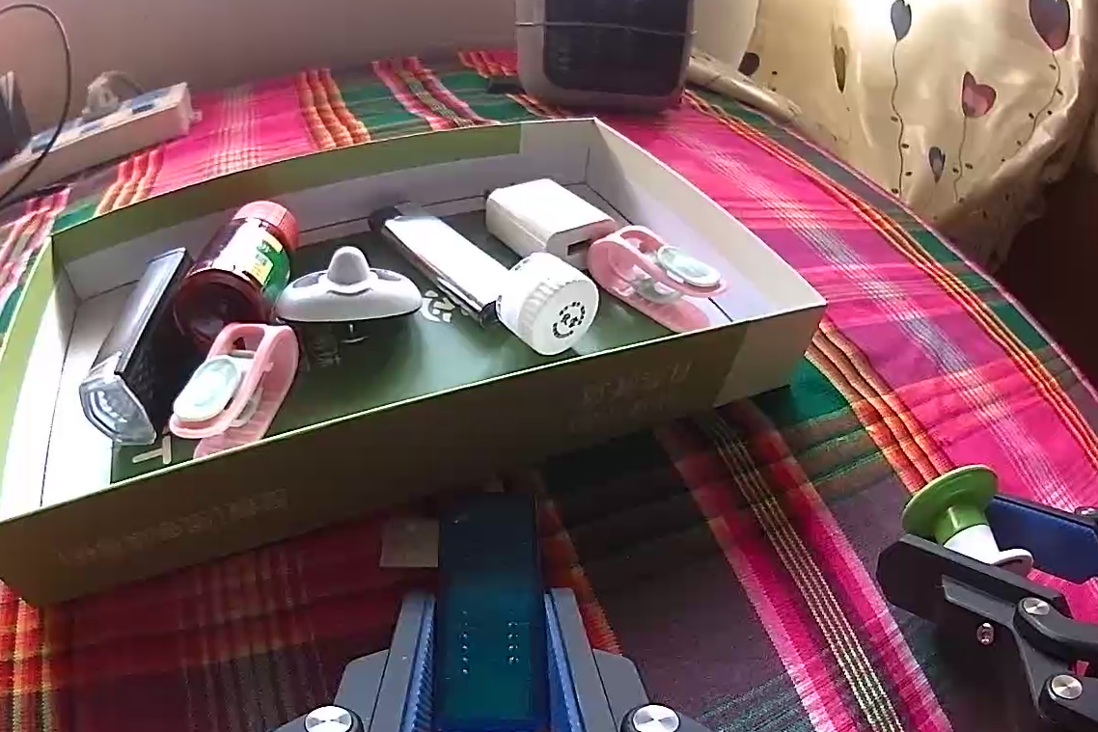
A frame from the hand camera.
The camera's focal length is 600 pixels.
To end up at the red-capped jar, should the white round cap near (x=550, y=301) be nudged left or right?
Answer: left
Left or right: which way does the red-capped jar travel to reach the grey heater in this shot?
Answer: right
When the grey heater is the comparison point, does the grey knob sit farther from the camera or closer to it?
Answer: closer
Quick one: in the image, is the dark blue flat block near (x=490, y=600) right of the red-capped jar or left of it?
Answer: right
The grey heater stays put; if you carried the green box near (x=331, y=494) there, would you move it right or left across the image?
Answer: right
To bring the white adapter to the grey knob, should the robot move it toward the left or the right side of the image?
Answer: left
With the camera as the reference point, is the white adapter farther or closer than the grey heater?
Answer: closer
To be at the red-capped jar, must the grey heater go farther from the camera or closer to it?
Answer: closer
